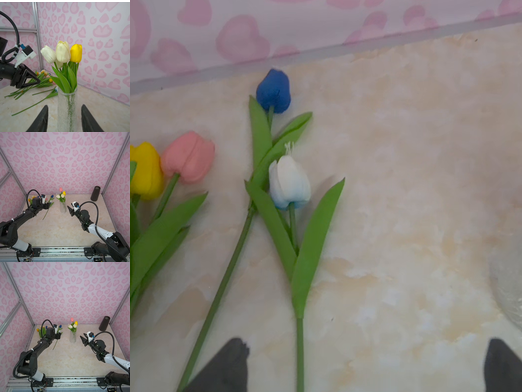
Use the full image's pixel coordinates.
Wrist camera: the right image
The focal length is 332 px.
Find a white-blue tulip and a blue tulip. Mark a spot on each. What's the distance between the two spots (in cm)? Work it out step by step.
White-blue tulip: pixel (290, 182), depth ≈ 27.2 cm
Blue tulip: pixel (273, 91), depth ≈ 32.3 cm
Difference across the image ≈ 8.5 cm
Depth difference = 32.3 - 27.2 = 5.1 cm
Total distance = √(difference across the image² + depth difference²) = √(8.5² + 5.1²) = 9.9 cm
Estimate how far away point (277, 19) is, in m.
0.373
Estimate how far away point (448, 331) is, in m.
0.256
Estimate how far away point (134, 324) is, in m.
0.242
